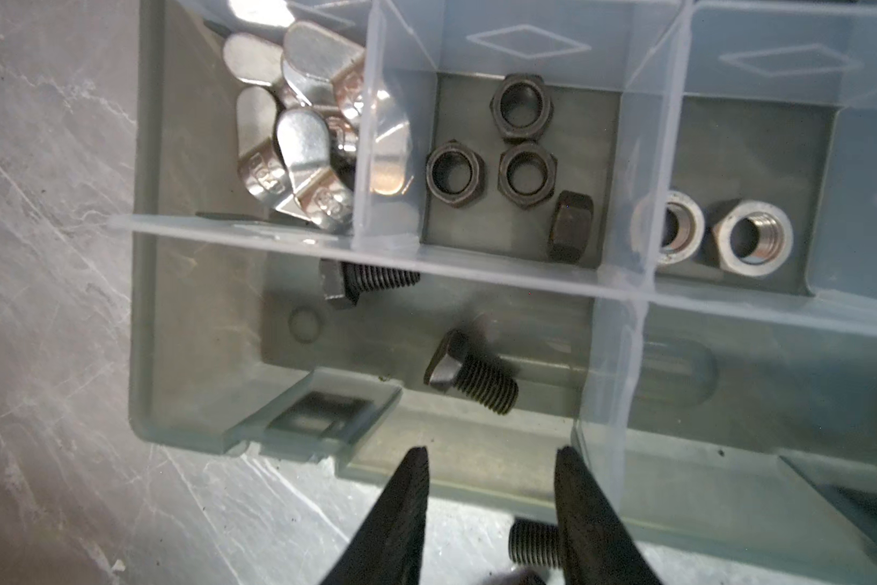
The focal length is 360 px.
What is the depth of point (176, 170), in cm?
11.6
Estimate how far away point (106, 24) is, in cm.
16.0
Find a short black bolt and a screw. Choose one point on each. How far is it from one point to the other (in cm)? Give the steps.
Short black bolt: at (458, 369), depth ≈ 13.1 cm
Screw: at (533, 546), depth ≈ 14.2 cm
Gap in the image plane ≈ 7.4 cm
Depth gap = 14.2 - 13.1 = 1.1 cm
Total distance = sqrt(gap in the image plane^2 + depth gap^2) = sqrt(7.4^2 + 1.1^2) = 7.5 cm
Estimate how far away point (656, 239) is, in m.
0.08
